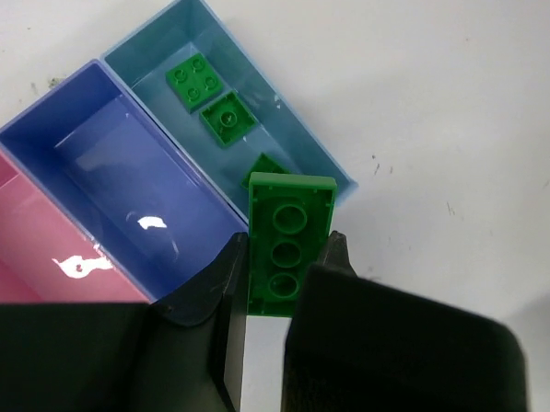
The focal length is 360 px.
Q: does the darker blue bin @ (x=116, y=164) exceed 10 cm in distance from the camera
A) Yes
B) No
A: A
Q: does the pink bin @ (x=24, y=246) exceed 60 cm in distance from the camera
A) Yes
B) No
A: B
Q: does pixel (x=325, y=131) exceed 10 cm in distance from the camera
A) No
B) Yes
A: B
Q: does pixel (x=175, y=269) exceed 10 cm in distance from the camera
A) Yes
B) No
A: A
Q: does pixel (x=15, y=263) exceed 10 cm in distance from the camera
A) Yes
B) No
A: A
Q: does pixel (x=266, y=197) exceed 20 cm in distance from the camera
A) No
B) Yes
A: A
